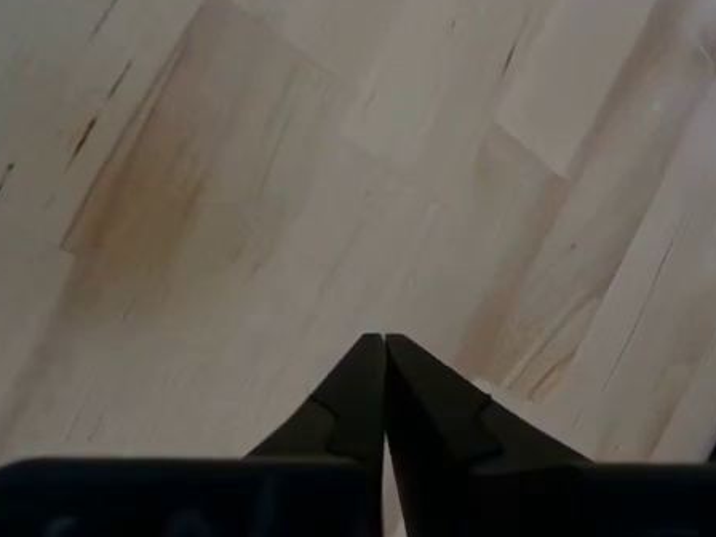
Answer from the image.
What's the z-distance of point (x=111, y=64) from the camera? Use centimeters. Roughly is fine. 12 cm
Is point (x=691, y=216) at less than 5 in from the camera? no
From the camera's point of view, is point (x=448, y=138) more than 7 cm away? yes
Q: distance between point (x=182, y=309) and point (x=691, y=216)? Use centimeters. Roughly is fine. 22 cm
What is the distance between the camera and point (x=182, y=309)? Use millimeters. 138 mm
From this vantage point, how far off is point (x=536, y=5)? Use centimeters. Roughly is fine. 17 cm
